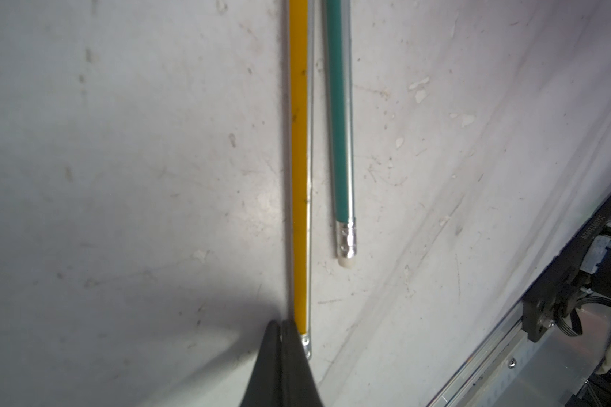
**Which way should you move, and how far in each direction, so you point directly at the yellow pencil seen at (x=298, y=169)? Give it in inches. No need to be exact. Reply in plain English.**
0 in to the right and 2 in up to line up with the yellow pencil seen at (x=298, y=169).

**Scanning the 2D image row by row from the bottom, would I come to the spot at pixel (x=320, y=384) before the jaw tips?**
Yes.

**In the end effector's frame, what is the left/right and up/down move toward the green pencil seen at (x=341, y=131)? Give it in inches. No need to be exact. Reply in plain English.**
1 in to the right and 3 in up in the gripper's own frame.

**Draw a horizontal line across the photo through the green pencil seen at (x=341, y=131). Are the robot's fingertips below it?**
Yes.

